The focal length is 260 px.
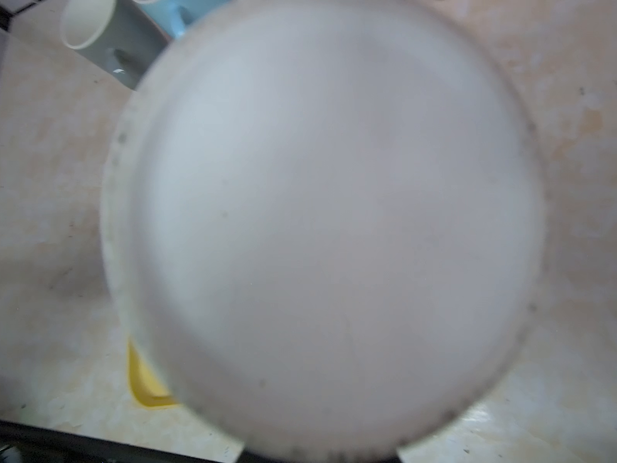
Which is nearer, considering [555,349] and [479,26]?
[555,349]

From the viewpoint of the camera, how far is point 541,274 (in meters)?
0.19

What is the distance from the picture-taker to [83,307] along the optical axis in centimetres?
36.2

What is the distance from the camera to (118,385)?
0.32m

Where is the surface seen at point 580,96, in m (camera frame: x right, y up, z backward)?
(0.223, 0.103, -0.199)

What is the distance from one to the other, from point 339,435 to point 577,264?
0.23 meters

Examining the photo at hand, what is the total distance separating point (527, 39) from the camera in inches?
8.60

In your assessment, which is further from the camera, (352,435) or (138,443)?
(138,443)

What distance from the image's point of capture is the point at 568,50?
0.21 m

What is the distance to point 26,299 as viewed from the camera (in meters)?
0.41

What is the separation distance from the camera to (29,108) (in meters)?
0.48

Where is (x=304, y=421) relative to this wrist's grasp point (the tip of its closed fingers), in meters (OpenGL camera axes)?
(-0.005, 0.002, 0.028)

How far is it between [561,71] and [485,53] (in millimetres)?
61

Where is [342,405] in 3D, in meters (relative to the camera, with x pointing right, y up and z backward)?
(0.009, -0.043, -0.071)

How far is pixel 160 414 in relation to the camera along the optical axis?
0.969 feet

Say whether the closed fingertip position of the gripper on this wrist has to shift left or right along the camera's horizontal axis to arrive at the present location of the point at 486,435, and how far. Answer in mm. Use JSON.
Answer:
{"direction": "right", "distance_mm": 129}

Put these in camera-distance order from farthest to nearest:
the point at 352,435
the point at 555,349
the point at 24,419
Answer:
the point at 24,419, the point at 555,349, the point at 352,435

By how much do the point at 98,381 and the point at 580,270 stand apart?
0.50 m

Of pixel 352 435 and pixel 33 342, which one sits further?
pixel 33 342

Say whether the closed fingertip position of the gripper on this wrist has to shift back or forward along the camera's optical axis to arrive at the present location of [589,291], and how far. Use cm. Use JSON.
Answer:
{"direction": "forward", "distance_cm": 8.6}

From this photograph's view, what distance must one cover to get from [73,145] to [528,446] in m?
0.64

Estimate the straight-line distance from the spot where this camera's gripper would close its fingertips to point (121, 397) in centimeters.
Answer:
34.0

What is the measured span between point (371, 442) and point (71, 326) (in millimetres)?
463

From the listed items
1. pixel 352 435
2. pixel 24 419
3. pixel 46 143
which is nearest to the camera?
pixel 352 435

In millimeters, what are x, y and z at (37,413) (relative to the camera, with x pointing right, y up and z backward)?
(-353, -222, -361)

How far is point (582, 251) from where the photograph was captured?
0.19m

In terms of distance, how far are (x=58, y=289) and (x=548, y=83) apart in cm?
61.8
